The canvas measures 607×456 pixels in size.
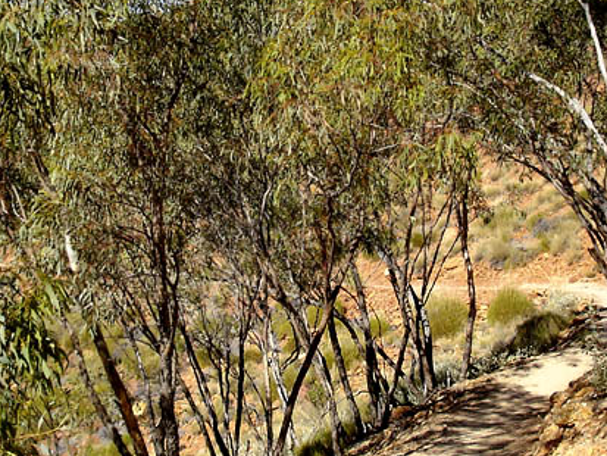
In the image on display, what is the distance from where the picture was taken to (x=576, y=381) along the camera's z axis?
432 inches

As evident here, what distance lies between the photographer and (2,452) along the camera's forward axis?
4.35 meters

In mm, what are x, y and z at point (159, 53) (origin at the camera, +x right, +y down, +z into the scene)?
(-1265, -1530, 7779)

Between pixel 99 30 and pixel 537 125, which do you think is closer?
pixel 99 30

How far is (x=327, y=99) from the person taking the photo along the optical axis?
7969 mm

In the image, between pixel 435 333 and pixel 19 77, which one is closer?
pixel 19 77

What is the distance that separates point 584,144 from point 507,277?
42.8 feet

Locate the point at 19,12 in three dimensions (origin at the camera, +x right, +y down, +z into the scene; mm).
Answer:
(-1711, -1297, 5306)

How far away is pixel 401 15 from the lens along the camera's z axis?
8122 millimetres

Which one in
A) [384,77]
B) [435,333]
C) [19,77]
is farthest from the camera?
[435,333]

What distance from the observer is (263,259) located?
8966 millimetres

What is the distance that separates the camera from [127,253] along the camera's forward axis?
27.6ft

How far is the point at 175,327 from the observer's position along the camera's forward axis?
8.00 m

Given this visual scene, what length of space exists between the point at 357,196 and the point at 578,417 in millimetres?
3041

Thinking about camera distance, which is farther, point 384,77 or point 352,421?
point 352,421

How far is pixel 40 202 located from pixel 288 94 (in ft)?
8.02

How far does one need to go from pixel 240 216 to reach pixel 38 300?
4.66 metres

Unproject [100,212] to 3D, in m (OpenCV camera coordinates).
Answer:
(-1.71, -0.14, 7.59)

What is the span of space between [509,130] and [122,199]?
4.02 metres

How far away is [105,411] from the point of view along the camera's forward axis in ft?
27.2

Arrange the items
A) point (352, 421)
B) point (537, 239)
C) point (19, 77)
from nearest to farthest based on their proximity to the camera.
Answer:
point (19, 77), point (352, 421), point (537, 239)

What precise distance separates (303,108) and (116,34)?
175cm

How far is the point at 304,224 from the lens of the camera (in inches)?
378
